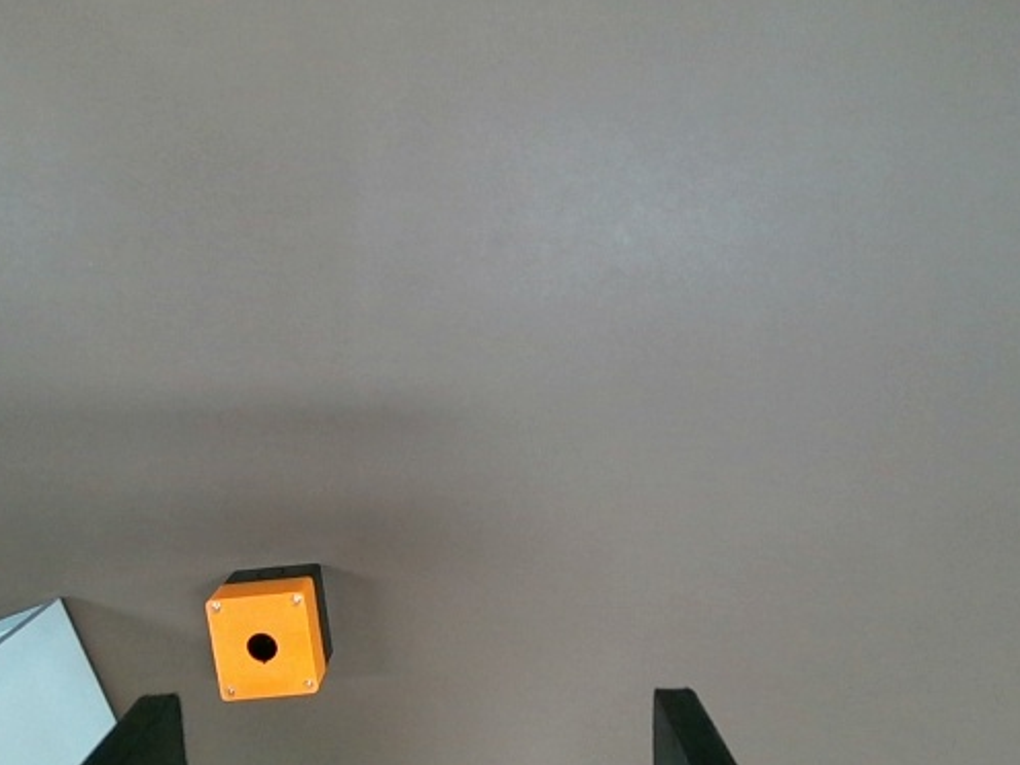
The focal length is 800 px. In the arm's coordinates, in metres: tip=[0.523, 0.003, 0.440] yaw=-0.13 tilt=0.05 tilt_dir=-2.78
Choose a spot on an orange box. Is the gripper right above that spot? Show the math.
Orange box: pixel (268, 620)
Spot straight below the gripper: (475, 410)
Gap right in the image ~ -0.148 m
Gap up in the image ~ -0.141 m
Image right, in the arm's axes = (cos(yaw), sin(yaw)) = (cos(-0.13), sin(-0.13)) = (0.992, -0.130)
Image up, in the arm's axes = (-sin(yaw), cos(yaw)) = (0.130, 0.992)
Move = gap right * image right + gap up * image up = -0.148 * (0.992, -0.130) + (-0.141) * (0.130, 0.992) = (-0.165, -0.121) m
Goal = tip + move = (0.523, 0.003) + (-0.165, -0.121) = (0.358, -0.118) m
Distance to move = sqrt((-0.165)**2 + (-0.121)**2) = 0.205 m
Lined up (within 0.02 m)? 0.205 >= 0.02, so no
